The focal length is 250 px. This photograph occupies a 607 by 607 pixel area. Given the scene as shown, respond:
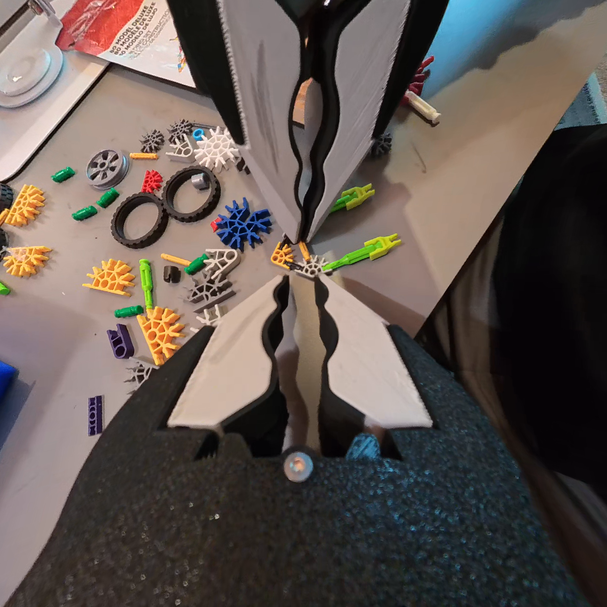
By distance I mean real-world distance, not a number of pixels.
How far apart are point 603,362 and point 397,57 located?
0.184 metres

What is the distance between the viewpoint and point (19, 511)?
0.154 m

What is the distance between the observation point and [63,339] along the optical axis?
18.0 cm

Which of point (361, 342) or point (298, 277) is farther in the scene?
point (298, 277)

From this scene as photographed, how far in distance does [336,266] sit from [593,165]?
0.172 m

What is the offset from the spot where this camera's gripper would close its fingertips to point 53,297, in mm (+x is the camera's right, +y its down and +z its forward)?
(-188, 11, 40)

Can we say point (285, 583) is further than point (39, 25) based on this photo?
No

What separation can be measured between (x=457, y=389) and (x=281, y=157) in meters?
0.108

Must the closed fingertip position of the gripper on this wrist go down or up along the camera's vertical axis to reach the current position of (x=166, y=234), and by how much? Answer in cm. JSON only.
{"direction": "up", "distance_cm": 3.5}

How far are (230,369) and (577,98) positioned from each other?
0.712 meters

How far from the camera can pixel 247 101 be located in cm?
9.2

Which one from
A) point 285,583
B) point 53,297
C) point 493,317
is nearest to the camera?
point 285,583

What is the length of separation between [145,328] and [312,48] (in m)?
0.171

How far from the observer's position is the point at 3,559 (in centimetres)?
14.8

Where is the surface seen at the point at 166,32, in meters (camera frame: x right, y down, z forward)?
(-0.129, -0.255, 0.240)

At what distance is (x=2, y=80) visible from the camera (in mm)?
260

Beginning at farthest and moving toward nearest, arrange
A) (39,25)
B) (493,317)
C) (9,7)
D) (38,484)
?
(9,7) → (39,25) → (493,317) → (38,484)

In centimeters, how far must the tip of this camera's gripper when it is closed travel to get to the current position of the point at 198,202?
10.6

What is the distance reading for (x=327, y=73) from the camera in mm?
95

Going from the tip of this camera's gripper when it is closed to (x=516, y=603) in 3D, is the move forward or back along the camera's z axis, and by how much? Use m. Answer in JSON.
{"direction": "back", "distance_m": 0.116}

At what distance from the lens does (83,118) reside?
240 millimetres

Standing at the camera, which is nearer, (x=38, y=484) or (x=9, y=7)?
(x=38, y=484)

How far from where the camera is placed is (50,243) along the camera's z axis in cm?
20.7

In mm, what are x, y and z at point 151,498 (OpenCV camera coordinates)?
(-28, 36, 47)

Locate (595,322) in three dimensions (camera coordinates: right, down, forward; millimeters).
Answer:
(163, 11, 142)

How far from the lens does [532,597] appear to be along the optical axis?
0.120ft

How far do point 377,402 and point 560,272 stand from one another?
0.590ft
